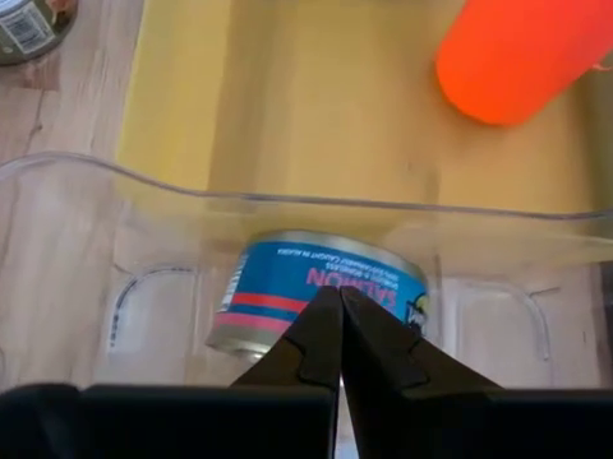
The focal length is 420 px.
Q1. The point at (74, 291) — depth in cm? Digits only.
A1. 20.6

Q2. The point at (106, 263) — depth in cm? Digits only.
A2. 21.2

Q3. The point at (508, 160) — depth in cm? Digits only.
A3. 24.8

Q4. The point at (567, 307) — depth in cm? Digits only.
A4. 22.8

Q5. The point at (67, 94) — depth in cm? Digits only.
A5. 23.4

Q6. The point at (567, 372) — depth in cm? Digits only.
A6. 21.9

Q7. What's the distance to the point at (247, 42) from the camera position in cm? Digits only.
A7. 25.3

